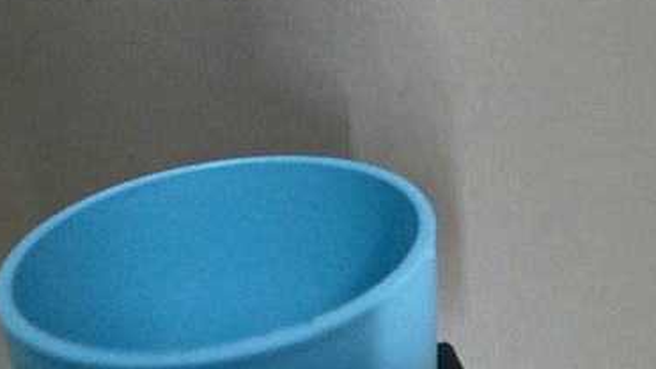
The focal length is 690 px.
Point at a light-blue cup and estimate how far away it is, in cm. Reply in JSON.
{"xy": [220, 323], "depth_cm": 15.6}
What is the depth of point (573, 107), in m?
0.174
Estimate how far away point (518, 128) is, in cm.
17.4
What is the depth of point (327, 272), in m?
0.154
